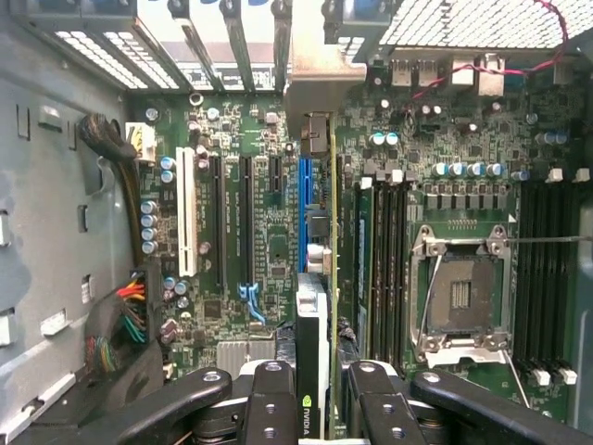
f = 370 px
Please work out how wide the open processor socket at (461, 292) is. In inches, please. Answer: 3.0 in.
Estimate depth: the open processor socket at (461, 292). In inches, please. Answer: 10.6 in.
